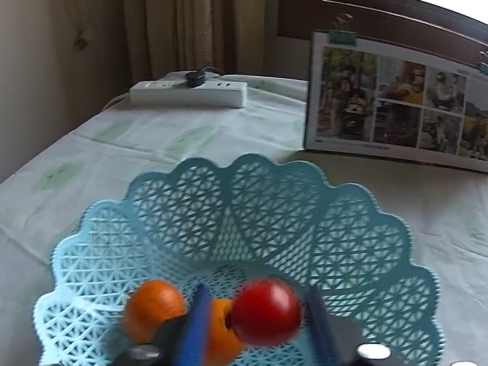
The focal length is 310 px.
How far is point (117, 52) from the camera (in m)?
0.688
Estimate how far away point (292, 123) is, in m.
0.409
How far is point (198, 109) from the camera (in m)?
0.432
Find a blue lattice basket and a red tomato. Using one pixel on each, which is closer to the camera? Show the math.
Blue lattice basket: pixel (309, 239), depth ≈ 22.1 cm
Red tomato: pixel (266, 312), depth ≈ 10.5 cm
Compare the depths: 10.5 < 22.1
Closer: red tomato
